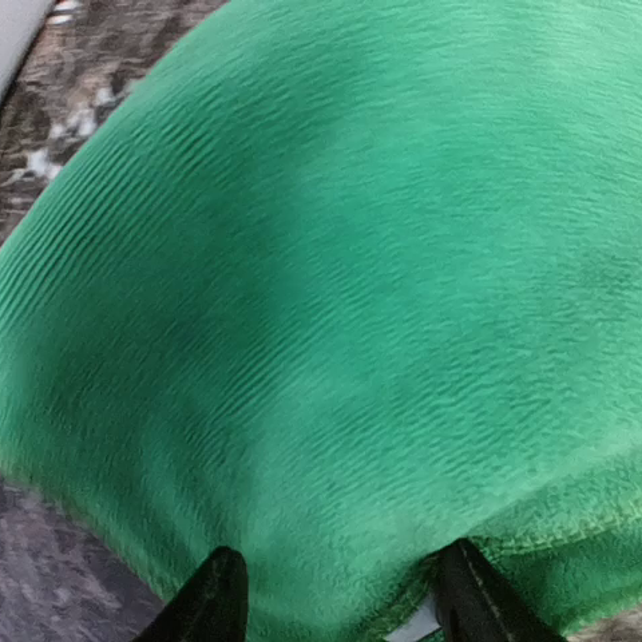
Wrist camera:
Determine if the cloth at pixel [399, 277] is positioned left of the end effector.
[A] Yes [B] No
[B] No
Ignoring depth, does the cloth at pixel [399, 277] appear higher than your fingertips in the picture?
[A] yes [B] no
[A] yes
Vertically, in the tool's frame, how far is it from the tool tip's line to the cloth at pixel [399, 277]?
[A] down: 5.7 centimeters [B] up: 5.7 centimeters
[B] up: 5.7 centimeters
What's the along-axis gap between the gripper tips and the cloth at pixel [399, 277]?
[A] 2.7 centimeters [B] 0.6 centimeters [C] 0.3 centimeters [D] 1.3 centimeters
[A] 2.7 centimeters
